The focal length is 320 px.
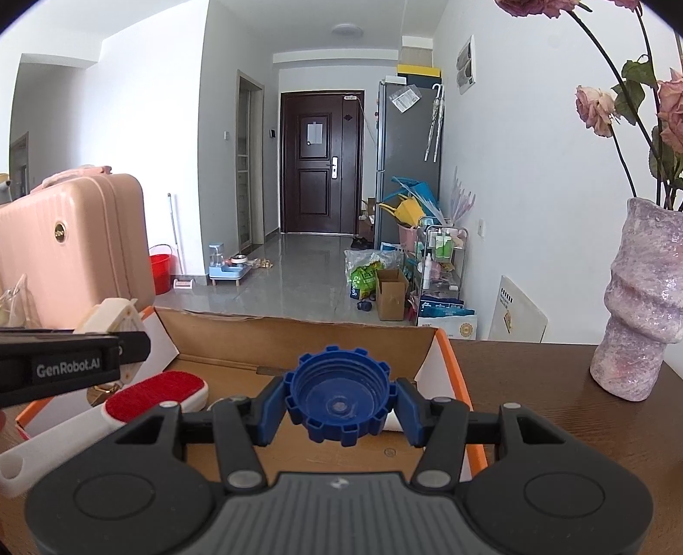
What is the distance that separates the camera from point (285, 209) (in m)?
4.576

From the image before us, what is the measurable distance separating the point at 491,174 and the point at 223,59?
8.496ft

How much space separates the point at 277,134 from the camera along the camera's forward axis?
13.548 ft

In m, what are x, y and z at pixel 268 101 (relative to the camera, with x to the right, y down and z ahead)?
(-0.929, -2.312, 3.664)

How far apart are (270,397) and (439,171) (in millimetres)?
2824

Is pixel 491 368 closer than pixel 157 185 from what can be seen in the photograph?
Yes

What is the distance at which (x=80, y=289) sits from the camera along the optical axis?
30.2 cm

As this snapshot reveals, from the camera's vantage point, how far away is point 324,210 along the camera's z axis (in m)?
4.528

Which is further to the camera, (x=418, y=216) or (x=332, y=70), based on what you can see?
(x=332, y=70)

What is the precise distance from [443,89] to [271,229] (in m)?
2.903

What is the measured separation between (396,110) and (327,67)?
207.6cm

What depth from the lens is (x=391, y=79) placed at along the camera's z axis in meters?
2.387

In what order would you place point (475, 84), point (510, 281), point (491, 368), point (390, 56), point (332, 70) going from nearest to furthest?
point (491, 368)
point (510, 281)
point (475, 84)
point (390, 56)
point (332, 70)

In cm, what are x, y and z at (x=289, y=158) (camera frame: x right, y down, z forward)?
(-73.5, -170.1, 431.3)

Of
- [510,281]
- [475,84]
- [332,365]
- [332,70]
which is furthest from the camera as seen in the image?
[332,70]

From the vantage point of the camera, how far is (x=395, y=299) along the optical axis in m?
2.064

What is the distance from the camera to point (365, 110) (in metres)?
3.983

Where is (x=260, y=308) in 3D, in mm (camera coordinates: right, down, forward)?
(-598, 221, 2319)

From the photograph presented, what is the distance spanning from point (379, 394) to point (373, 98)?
14.936 ft

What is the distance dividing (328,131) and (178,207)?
2509 millimetres

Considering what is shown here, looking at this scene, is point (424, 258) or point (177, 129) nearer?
point (424, 258)

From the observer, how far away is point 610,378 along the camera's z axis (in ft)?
0.920

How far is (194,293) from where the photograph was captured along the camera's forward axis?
2563 millimetres
